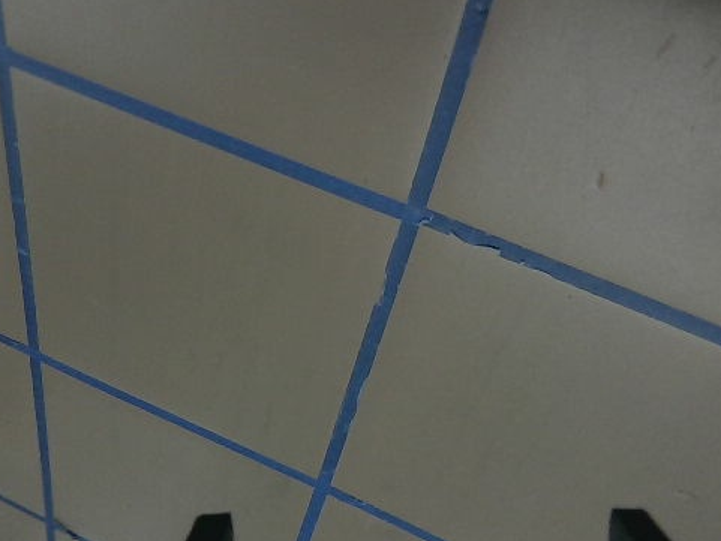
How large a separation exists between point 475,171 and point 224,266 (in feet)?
0.545

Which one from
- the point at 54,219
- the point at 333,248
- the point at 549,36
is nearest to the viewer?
the point at 549,36

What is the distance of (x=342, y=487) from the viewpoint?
489mm

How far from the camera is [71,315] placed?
0.487 metres

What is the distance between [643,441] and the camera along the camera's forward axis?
37.3cm

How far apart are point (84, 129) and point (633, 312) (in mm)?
307

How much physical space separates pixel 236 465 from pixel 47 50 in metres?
0.310

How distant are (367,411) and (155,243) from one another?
16.7 cm

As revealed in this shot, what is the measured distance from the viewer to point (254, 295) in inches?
16.37

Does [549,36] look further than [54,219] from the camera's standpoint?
No

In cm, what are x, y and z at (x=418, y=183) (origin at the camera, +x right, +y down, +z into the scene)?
(2.8, -4.2, 33.6)

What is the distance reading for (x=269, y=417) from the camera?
47.3 centimetres

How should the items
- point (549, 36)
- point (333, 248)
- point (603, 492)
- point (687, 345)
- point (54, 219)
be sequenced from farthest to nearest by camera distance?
point (54, 219) > point (603, 492) > point (333, 248) > point (687, 345) > point (549, 36)

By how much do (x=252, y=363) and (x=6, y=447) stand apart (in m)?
0.323

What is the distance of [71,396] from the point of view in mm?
545

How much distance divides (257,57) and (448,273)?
0.465 ft

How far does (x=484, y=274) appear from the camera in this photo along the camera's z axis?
35.2 cm

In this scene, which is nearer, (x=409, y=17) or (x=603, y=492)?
(x=409, y=17)

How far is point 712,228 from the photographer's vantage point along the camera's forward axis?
299 millimetres

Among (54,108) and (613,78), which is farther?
(54,108)

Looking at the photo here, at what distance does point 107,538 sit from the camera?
657mm

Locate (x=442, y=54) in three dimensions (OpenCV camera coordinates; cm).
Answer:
(3.5, -9.2, 29.8)

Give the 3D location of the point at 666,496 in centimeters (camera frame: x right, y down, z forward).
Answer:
(17.3, 12.8, 38.9)
